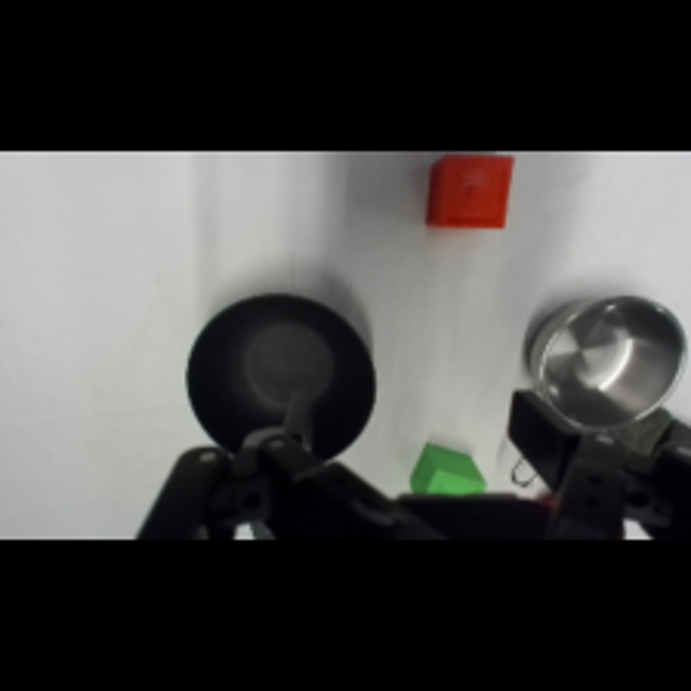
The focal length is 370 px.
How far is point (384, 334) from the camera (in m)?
0.397
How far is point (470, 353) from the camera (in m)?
0.402
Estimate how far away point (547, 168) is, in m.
0.348
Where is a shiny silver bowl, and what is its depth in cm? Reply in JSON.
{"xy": [599, 365], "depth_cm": 39.9}
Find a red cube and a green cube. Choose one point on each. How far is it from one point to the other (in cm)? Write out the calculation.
Red cube: pixel (467, 189), depth: about 30.9 cm
Green cube: pixel (439, 470), depth: about 38.9 cm
Gap across the image: about 25.9 cm
Depth gap = 38.9 - 30.9 = 8.0 cm
Distance = sqrt(gap across the image^2 + depth gap^2) = sqrt(25.9^2 + 8.0^2) = 27.1 cm
